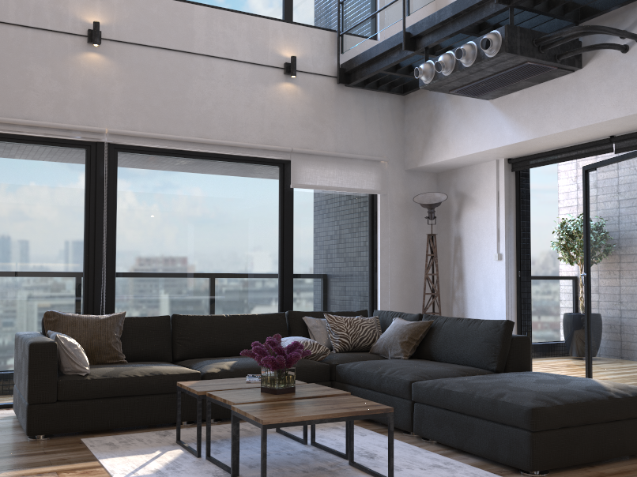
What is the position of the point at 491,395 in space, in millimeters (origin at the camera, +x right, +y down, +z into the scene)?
(900, 818, 3621)

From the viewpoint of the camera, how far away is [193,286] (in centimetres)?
597

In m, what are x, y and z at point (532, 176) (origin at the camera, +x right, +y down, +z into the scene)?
(13.38, -3.88, 43.58)

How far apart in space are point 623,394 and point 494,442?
75cm

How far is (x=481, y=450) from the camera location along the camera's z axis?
3612 mm

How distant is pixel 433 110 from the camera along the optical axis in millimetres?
6544

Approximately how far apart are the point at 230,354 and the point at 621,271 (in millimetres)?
3373

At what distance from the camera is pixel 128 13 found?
5758 mm

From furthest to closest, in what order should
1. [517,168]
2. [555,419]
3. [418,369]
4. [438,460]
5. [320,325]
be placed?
[517,168]
[320,325]
[418,369]
[438,460]
[555,419]

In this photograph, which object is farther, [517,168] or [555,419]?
[517,168]

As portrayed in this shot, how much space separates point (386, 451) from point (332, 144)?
3.43m

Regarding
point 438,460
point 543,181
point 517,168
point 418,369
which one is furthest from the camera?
point 543,181

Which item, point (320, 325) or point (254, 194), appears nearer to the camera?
point (320, 325)

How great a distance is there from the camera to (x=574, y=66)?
195 inches

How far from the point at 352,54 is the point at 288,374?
3.97 m

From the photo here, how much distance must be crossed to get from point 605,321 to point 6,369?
195 inches

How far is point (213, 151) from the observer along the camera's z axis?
19.7 ft

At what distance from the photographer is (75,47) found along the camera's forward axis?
5552mm

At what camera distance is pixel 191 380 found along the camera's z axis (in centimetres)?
457

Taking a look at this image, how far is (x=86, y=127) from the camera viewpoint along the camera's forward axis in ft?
18.1

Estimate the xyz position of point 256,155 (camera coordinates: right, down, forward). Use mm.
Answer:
(-546, -728, 6211)

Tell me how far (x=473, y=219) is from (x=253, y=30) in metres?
2.66

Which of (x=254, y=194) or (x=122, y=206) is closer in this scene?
(x=122, y=206)
